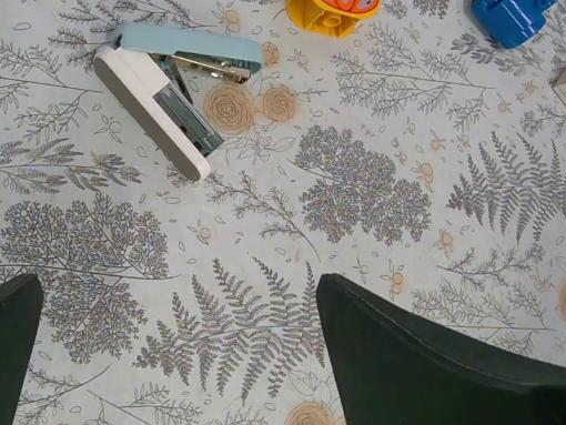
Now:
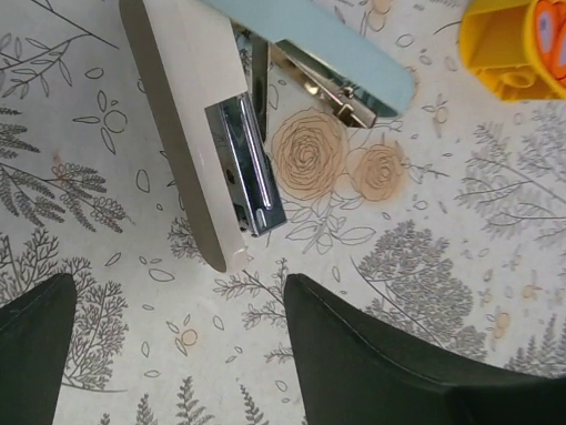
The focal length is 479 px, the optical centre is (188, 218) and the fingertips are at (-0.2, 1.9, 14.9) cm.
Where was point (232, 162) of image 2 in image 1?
[180, 120]
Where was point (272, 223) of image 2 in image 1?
[216, 143]
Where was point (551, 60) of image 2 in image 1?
[337, 3]
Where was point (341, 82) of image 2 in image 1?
[220, 60]
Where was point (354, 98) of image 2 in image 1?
[232, 65]
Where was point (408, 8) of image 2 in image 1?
[250, 13]
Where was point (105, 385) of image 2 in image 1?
[167, 274]
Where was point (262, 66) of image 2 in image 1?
[176, 71]
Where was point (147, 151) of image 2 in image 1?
[137, 136]
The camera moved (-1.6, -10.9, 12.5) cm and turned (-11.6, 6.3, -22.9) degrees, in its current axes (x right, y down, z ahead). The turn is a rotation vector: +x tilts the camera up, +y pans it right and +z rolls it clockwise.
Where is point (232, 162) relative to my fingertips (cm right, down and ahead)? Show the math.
Same point in image 1: (180, 120)
Lens distortion: small
Without the rotation = (180, 120) rotated by (11.6, -6.3, 22.9) degrees = (188, 9)
Shift in y = 9 - 162 = -153 px
Pixels from centre = 9 - 218 = -209 px
Depth = (focal length * move down - pixels from centre * move ahead) / shift = (479 * (-10.9) - (-209) * 12.5) / (-153) = (-5221.1 - (-2612.5)) / (-153) = -2608.6 / (-153) = 17.0 cm
Right of the camera = (x - centre x) * depth / focal length = (232 - 188) * 17.0 / 479 = 1.6 cm
Down from the camera = (y - centre y) * depth / focal length = (162 - 218) * 17.0 / 479 = -2.0 cm
From the fingertips = (right, down, depth) - fingertips = (1.6, -2.0, 17.0) - (-0.2, 1.9, 14.9) = (1.8, -3.9, 2.1) cm
If I closed now, would that point be between the fingertips? no
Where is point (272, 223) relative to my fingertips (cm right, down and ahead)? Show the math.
Same point in image 1: (216, 143)
Lens distortion: small
Without the rotation = (216, 143) rotated by (11.6, -6.3, 22.9) degrees = (213, 49)
Shift in y = 49 - 223 = -174 px
Pixels from centre = 49 - 218 = -169 px
Depth = (focal length * move down - pixels from centre * move ahead) / shift = (479 * (-10.9) - (-169) * 12.5) / (-174) = (-5221.1 - (-2112.5)) / (-174) = -3108.6 / (-174) = 17.9 cm
Right of the camera = (x - centre x) * depth / focal length = (272 - 188) * 17.9 / 479 = 3.1 cm
Down from the camera = (y - centre y) * depth / focal length = (223 - 218) * 17.9 / 479 = 0.2 cm
From the fingertips = (right, down, depth) - fingertips = (3.1, 0.2, 17.9) - (-0.2, 1.9, 14.9) = (3.3, -1.7, 3.0) cm
If I closed now, would that point be between the fingertips? no
